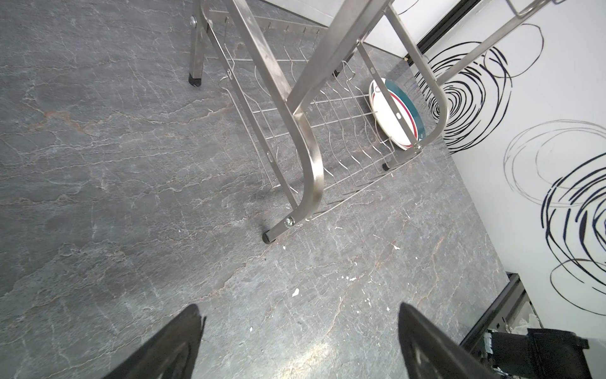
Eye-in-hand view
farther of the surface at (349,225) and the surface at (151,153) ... the surface at (349,225)
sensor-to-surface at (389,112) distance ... 530 millimeters
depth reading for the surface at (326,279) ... 298 millimeters
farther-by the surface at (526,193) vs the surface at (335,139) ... 166 millimeters
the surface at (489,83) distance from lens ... 619 millimeters
